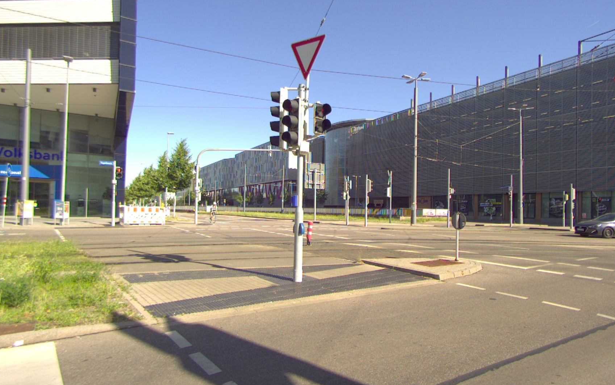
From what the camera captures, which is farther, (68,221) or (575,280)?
(68,221)

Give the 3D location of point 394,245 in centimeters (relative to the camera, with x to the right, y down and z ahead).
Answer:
(302, 177, 1237)

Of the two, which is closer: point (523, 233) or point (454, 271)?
point (454, 271)

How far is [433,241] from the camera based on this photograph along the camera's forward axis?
45.0 feet

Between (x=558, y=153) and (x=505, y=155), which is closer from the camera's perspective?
(x=558, y=153)

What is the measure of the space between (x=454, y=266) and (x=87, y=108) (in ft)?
99.6

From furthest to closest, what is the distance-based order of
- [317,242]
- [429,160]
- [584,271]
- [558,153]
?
[429,160] → [558,153] → [317,242] → [584,271]

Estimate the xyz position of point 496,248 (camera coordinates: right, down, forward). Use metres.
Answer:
(6.30, 1.79, 11.89)

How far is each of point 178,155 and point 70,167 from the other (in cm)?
1004

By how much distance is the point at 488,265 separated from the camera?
8.33 meters

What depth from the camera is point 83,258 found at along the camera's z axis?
23.7 ft

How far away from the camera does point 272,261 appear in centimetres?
828

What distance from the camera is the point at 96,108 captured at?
2832 cm

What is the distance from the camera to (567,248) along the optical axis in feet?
40.4

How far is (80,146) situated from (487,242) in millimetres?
34736

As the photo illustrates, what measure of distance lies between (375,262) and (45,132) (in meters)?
35.1

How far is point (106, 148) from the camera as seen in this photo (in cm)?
3050

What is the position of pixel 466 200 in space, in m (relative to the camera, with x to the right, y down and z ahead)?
(29.74, 1.36, 67.10)

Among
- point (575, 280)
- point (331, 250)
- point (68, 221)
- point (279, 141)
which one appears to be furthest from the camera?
point (68, 221)

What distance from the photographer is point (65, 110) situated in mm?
29256

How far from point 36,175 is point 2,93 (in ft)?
20.3

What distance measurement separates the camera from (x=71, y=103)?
2710cm

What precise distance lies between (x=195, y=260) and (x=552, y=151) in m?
61.2
